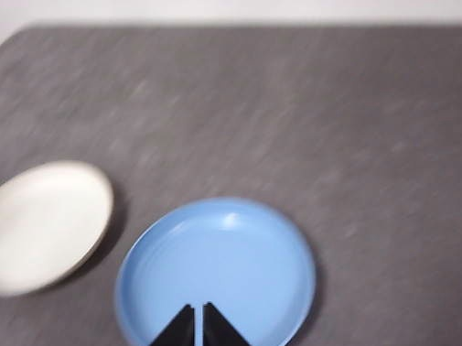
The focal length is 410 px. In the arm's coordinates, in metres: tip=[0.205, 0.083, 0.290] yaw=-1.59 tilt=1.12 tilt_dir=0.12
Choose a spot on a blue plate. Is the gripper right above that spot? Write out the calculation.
Blue plate: pixel (217, 270)
Where the gripper would land: below the image
Error right in the image ≈ -0.047 m
Error up in the image ≈ 0.190 m
Image right, in the arm's axes = (cos(yaw), sin(yaw)) = (cos(-1.59), sin(-1.59)) = (-0.019, -1.000)
Image up, in the arm's axes = (-sin(yaw), cos(yaw)) = (1.000, -0.019)
Move = error right × image right + error up × image up = -0.047 × (-0.019, -1.000) + 0.190 × (1.000, -0.019) = (0.191, 0.043) m
New position = tip + move = (0.205, 0.083) + (0.191, 0.043) = (0.396, 0.126) m
Distance to move = √(0.191² + 0.043²) = 0.196 m
Lined up (within 0.02 m)? 0.196 ≥ 0.02, so no
